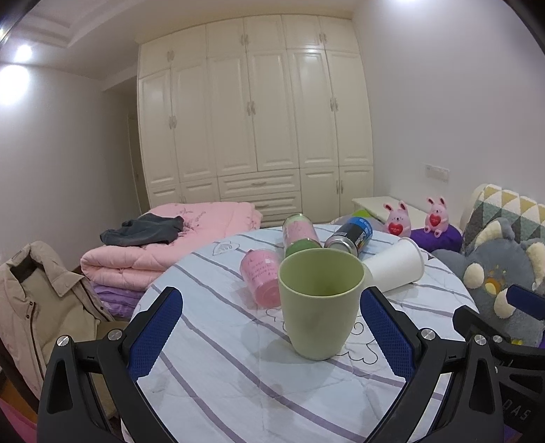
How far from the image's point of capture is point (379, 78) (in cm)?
148.3

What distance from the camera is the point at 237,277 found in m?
0.360

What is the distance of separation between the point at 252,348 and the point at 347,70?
237.8 cm

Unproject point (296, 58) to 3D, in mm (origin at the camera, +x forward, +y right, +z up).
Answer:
(1662, 235, 1586)

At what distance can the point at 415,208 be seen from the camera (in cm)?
139.9

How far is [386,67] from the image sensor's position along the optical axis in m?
1.318

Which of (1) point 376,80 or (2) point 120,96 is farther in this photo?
(2) point 120,96

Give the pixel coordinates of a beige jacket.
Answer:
(25, 304)

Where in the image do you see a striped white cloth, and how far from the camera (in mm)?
[218, 391], 154 mm

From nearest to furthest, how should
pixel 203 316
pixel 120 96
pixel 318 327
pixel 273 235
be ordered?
pixel 318 327
pixel 203 316
pixel 273 235
pixel 120 96

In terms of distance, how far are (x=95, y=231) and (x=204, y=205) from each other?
2.067m

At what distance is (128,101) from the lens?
2.697m

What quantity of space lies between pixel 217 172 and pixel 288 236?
1.781 m

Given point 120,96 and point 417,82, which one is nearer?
point 417,82

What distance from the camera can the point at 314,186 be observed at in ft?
6.801

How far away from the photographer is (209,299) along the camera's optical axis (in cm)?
30.4

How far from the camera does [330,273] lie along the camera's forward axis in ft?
0.717

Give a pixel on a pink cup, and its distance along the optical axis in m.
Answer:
(262,281), 0.271 m

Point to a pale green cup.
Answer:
[320,304]

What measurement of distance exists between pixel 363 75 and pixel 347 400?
2.466 meters

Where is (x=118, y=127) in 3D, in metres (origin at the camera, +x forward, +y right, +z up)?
(2.641, -2.524, 1.572)
